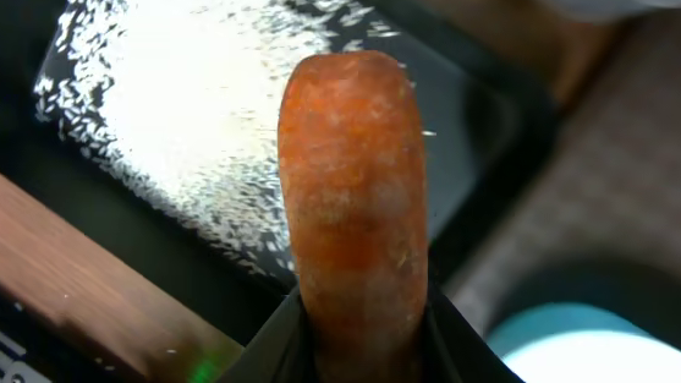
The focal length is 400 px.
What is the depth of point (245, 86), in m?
0.219
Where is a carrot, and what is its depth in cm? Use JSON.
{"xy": [351, 140], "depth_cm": 6.6}
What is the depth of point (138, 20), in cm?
22.2
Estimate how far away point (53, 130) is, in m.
0.244
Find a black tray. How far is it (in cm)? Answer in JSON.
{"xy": [484, 103], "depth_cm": 20.2}
